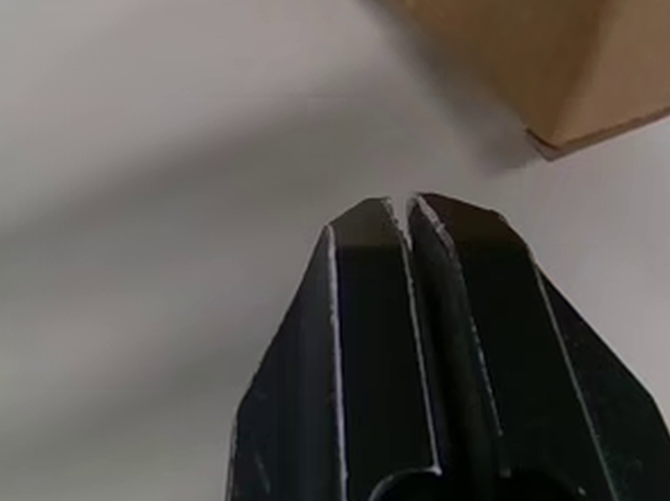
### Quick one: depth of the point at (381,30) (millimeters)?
The point at (381,30) is at a depth of 196 mm.

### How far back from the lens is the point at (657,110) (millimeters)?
From where the picture was taken, the point at (657,110) is about 165 mm away.

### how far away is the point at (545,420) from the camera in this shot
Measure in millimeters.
The picture puts the point at (545,420) at a depth of 63 mm.

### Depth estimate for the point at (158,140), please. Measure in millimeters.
Along the camera's viewing axis, the point at (158,140) is 174 mm out.

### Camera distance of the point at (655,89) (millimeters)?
The distance between the lens and the point at (655,89) is 160 mm.

